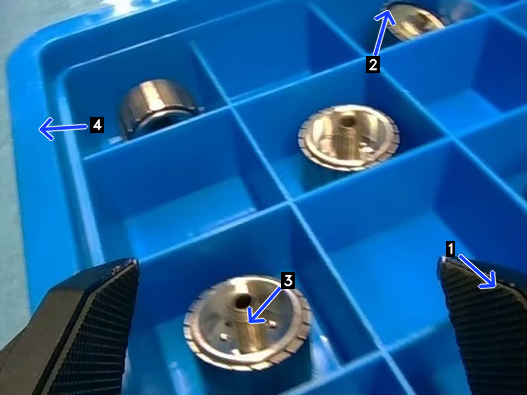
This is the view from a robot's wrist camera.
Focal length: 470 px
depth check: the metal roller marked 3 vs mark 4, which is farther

mark 4

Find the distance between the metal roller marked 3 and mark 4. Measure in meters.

~0.091 m

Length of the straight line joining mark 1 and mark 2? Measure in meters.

~0.156 m

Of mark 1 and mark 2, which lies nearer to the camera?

mark 1

